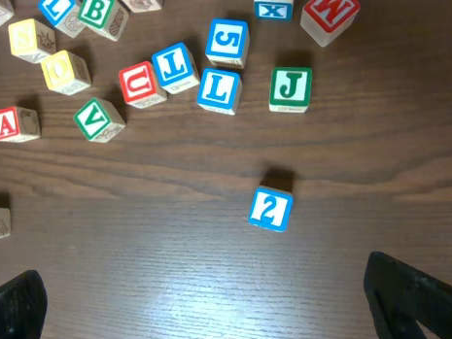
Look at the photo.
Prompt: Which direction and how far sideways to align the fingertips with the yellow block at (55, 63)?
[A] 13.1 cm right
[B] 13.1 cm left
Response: B

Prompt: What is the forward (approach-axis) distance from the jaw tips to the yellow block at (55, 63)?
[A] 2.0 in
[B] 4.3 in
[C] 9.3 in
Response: C

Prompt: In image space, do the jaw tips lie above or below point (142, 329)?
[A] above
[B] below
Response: A

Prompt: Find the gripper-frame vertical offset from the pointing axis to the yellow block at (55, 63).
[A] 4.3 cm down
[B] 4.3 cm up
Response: B

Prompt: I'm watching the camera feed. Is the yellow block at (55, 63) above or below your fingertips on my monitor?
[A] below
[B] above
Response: B

